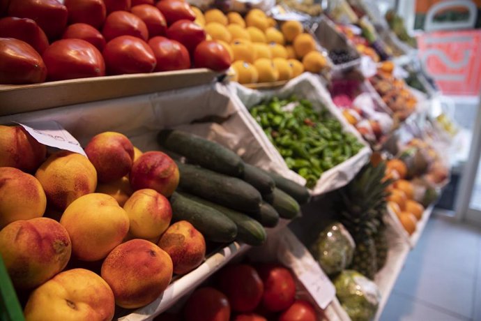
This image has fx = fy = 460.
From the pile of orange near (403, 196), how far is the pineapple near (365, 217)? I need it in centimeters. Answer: Approximately 37.5 cm.
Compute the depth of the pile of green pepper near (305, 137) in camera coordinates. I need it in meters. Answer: About 1.191 m from the camera.
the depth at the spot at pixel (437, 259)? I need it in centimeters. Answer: The camera is 189.7 cm from the spot at pixel (437, 259).
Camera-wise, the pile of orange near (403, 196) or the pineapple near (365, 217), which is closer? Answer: Closer: the pineapple
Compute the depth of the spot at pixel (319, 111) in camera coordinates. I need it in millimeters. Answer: Somewhere near 1369 mm.
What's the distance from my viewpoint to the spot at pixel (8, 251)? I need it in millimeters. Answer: Its depth is about 605 mm.
